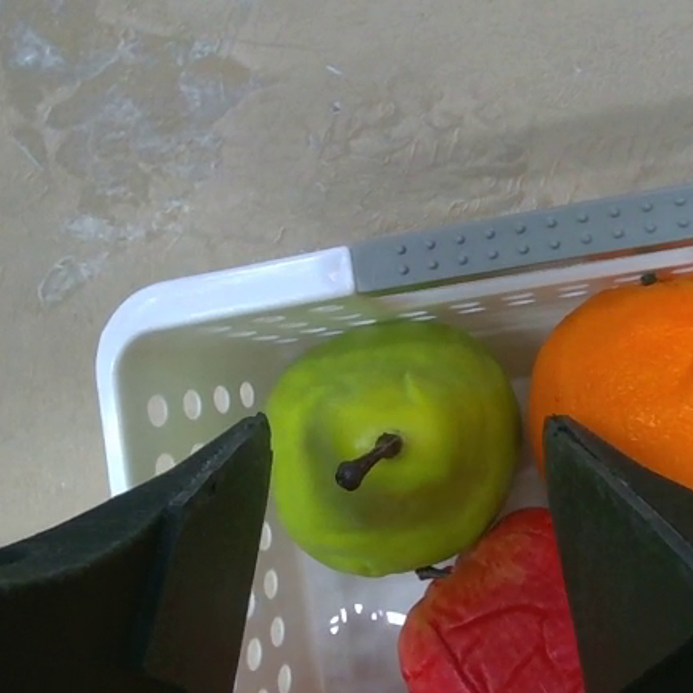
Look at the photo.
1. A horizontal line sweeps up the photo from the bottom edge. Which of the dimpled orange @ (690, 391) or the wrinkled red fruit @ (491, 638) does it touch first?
the wrinkled red fruit
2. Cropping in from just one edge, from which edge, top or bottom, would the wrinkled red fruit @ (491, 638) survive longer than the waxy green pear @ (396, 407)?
top
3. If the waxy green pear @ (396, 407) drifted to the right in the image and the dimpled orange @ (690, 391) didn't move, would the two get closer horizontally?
yes
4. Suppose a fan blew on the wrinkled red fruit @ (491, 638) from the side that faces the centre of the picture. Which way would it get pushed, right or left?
right
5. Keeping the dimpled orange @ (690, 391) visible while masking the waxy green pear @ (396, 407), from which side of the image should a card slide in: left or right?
left
